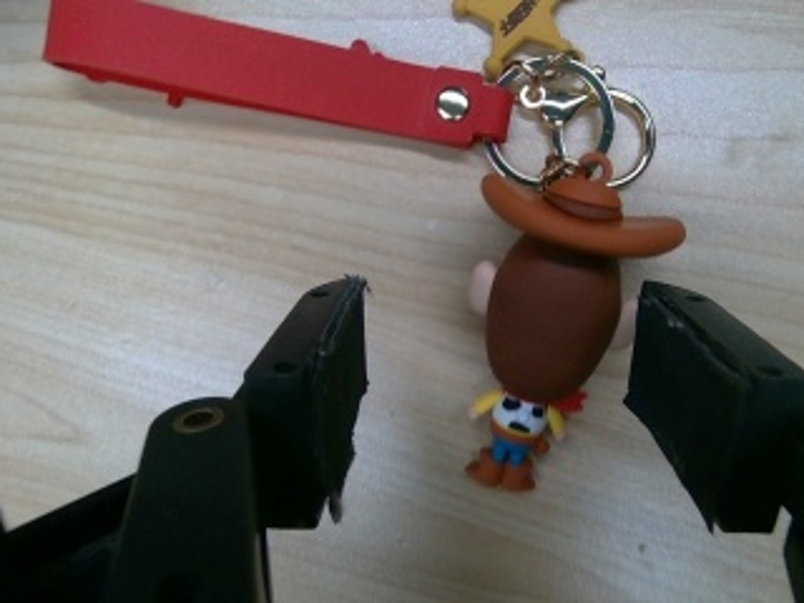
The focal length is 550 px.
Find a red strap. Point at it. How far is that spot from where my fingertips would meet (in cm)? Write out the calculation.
Where the fingertips would meet: pixel (497, 333), depth ≈ 11.2 cm
Red strap: pixel (141, 43), depth ≈ 11.9 cm
Ahead = object depth − fingertip depth = 11.9 − 11.2 = 0.7 cm
Right of the fingertips ≈ -7.8 cm
Down from the fingertips ≈ -6.3 cm
Straight-line distance = √(ahead² + right² + down²) = √(0.7² + (-7.8)² + (-6.3)²) = 10.1 cm
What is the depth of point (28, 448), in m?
0.139
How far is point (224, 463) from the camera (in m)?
0.060
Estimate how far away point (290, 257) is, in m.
0.133
